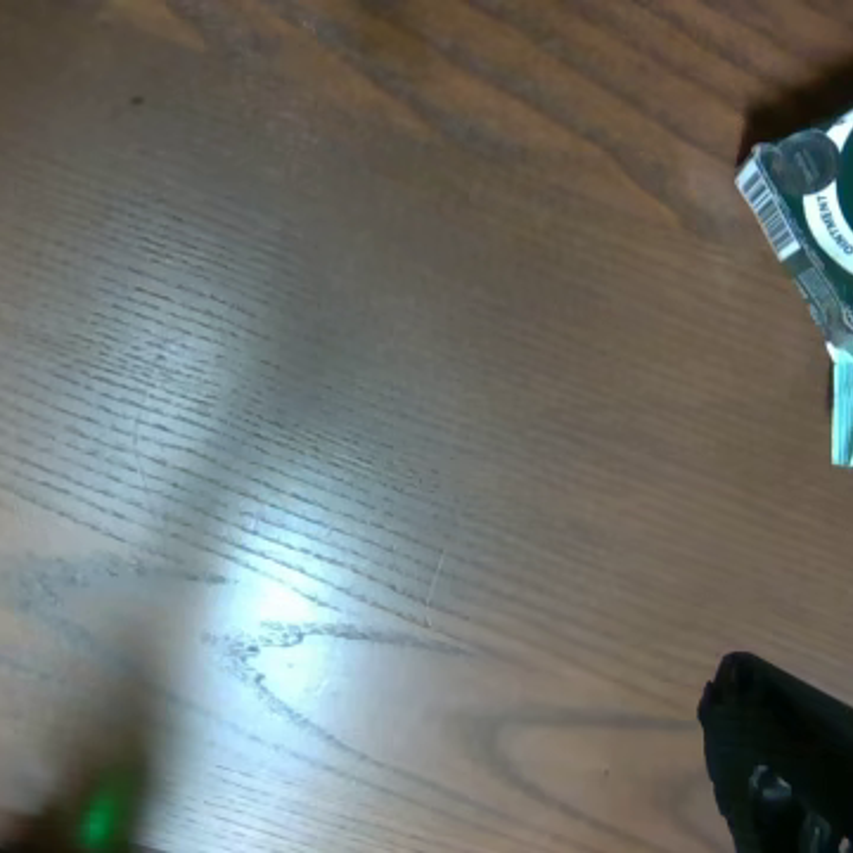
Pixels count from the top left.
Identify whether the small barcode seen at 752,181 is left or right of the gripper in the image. Right
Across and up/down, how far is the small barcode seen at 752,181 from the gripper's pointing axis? Right: 0.131 m; up: 0.038 m
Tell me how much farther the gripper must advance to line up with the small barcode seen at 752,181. About 0.171 m
